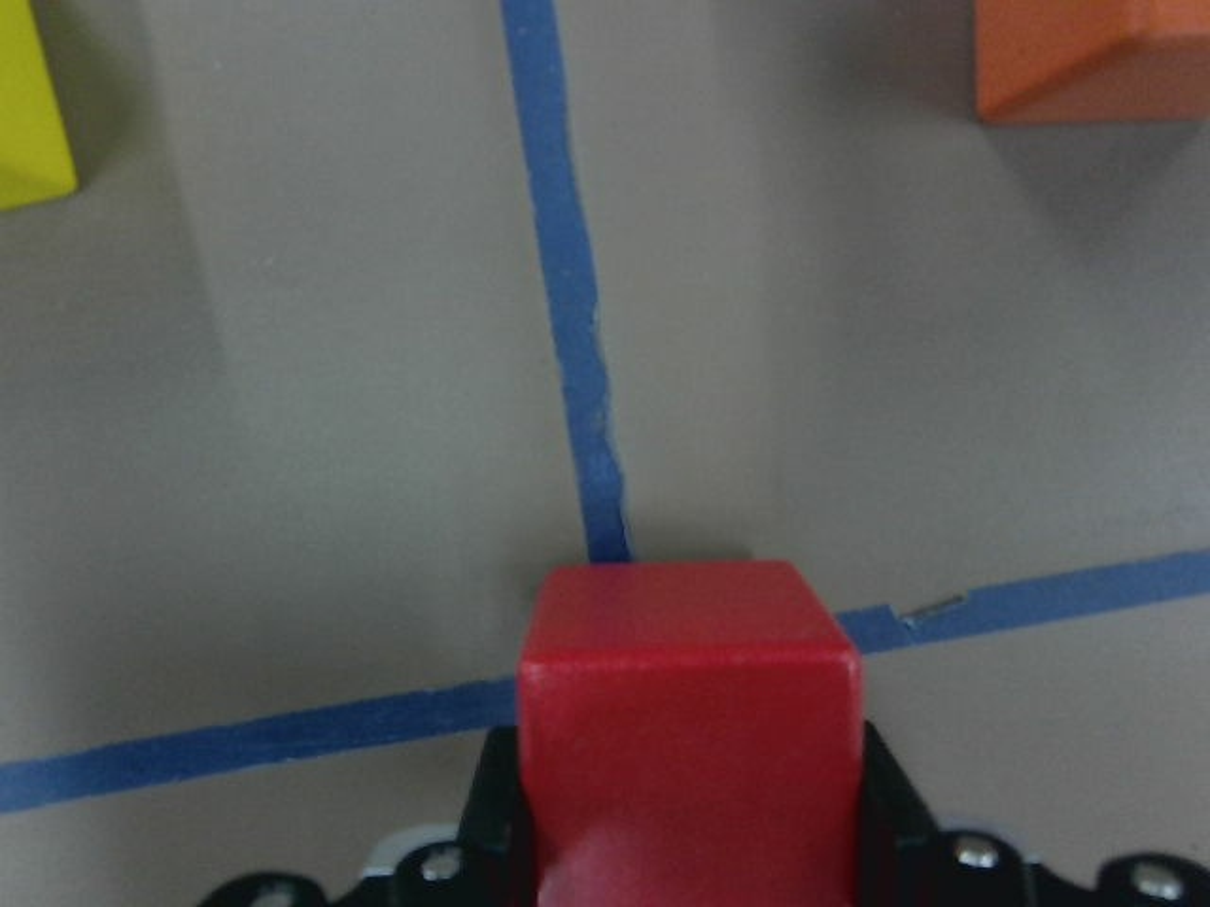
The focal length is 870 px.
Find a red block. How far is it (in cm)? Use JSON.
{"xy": [691, 690], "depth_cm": 12.4}
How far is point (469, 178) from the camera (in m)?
0.166
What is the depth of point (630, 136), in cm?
16.6
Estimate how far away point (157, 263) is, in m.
0.164
